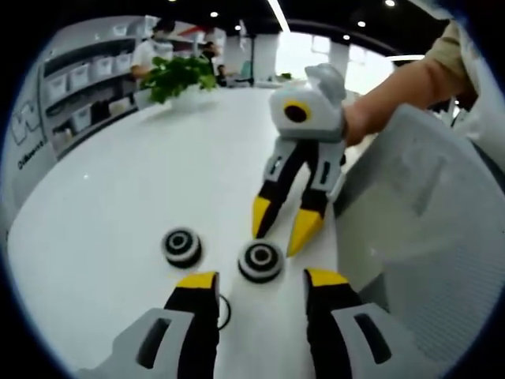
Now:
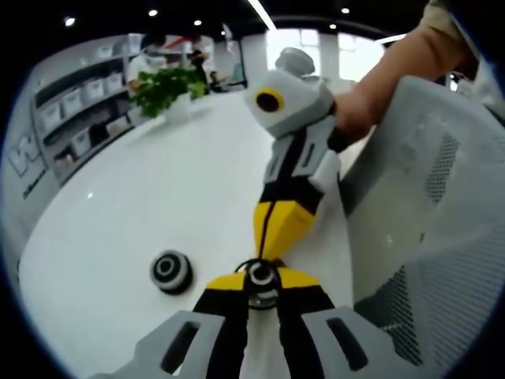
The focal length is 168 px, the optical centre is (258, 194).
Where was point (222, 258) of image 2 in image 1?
[229, 239]
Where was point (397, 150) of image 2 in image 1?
[386, 166]
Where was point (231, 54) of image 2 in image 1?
[242, 51]
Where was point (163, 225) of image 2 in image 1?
[172, 206]
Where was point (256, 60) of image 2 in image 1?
[266, 59]
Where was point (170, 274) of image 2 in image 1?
[182, 248]
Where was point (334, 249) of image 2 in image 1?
[324, 241]
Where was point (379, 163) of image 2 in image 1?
[370, 175]
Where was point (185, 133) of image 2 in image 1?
[191, 123]
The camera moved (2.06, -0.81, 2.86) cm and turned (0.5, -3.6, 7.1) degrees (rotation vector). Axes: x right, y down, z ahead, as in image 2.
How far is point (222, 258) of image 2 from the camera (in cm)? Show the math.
Match in image 1: (229, 239)
Lens distortion: small
Corrected for the turn = (229, 239) rotated by (-0.5, 3.6, -7.1) degrees = (246, 243)
Disparity in x = 246 - 222 = 24 px
Pixels from centre = 246 - 258 = -12 px
Depth = (focal length * move right - pixels from centre * move ahead) / disparity = (168 * 2.06 - (-12) * 2.86) / 24 = (346.08 - (-34.32)) / 24 = 380.4 / 24 = 15.8 cm
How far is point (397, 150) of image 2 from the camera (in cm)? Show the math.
Match in image 1: (386, 166)
Lens distortion: too large to triangulate
Depth by eye: about 14.4 cm
